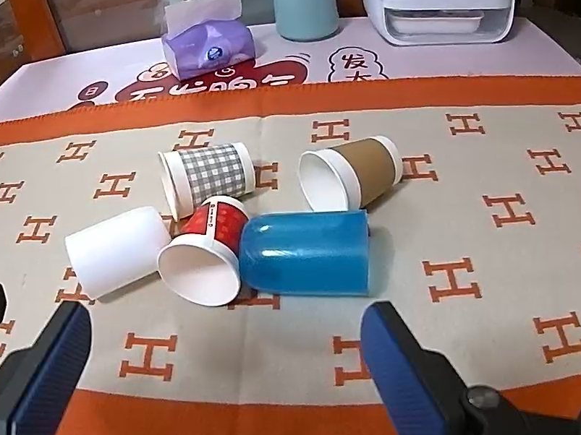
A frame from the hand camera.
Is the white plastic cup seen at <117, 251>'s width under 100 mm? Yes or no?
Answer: yes
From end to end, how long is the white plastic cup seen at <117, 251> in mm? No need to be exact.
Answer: 91 mm
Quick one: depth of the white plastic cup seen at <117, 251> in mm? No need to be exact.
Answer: 375 mm
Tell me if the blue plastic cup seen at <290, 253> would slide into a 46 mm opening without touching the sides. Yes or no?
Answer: no
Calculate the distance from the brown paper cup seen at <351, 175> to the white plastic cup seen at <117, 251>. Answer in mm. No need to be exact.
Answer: 213 mm
